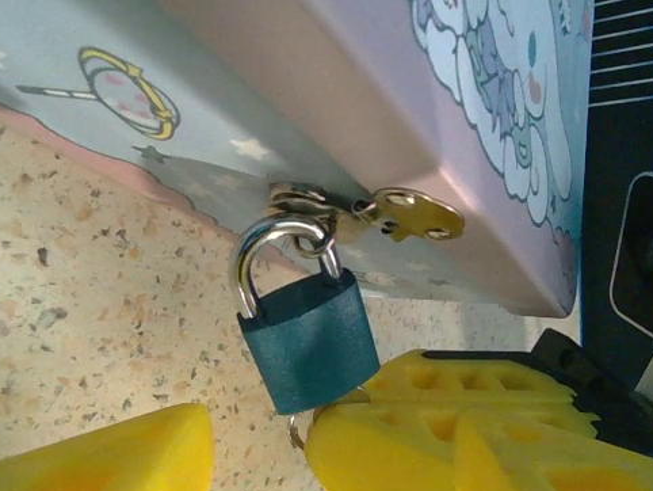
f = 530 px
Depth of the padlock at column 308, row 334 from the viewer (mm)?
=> Approximately 104 millimeters
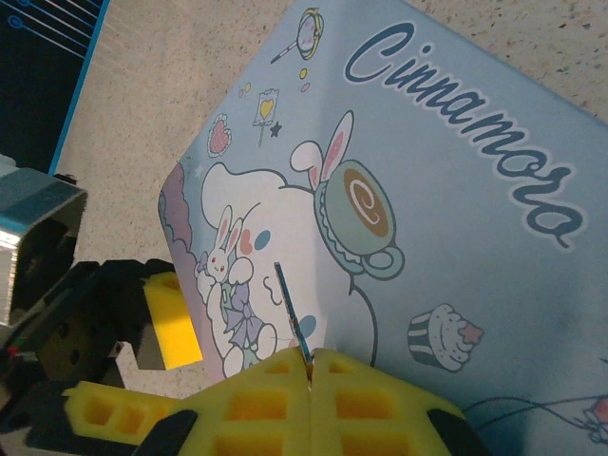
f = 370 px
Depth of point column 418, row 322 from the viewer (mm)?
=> Approximately 87 millimeters
